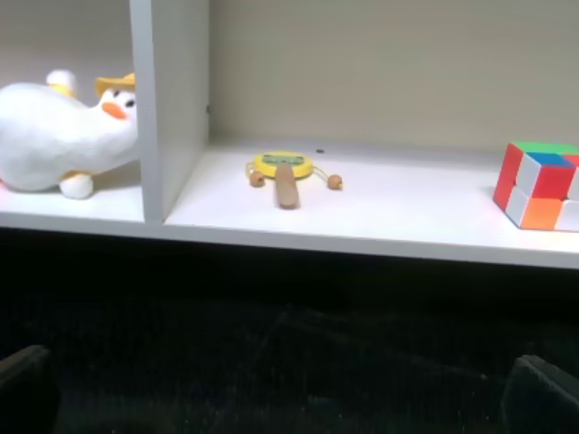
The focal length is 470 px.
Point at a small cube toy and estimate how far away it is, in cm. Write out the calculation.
Pixel: (550, 186)
Opposite edges: (538, 229), (562, 145)
Apparent span = √((562 - 538)² + (229 - 145)²) = 87 px
True span ≈ 6.4 cm
Depth = focal length × true span / apparent span = 470 × 6.4 / 87 = 34.6 cm
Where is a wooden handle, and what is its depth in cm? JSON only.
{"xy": [286, 181], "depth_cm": 36.7}
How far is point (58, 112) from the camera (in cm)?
31.6
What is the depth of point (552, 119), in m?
0.454
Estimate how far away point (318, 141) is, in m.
0.470
